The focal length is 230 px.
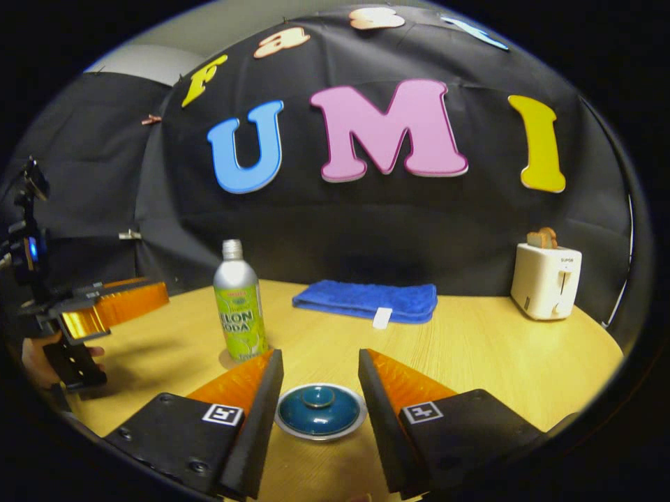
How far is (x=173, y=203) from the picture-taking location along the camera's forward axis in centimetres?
87.8

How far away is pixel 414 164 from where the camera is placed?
1.611 ft

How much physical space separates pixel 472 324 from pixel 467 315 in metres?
0.048

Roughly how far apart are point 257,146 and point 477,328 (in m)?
0.824

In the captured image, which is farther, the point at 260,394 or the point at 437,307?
the point at 437,307

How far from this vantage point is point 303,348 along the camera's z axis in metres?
0.345

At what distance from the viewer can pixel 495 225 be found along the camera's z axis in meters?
0.451

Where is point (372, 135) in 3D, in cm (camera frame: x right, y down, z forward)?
(10.2, -34.0, 51.0)

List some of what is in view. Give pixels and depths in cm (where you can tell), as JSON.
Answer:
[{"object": "folded blue towel", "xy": [366, 300], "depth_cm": 50.8}, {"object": "white toaster", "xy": [546, 280]}, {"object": "wooden worktop", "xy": [499, 362]}]

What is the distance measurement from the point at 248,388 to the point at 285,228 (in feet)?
2.032

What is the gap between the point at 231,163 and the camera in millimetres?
687

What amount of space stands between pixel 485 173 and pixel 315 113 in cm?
49.9

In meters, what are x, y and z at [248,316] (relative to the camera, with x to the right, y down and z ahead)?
(-0.113, 0.098, 0.268)

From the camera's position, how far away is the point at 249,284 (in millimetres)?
270

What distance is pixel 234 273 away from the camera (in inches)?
10.36

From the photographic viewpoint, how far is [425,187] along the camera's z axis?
50.0cm

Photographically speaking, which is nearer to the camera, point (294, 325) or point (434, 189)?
point (294, 325)

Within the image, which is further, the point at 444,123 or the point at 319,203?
the point at 319,203
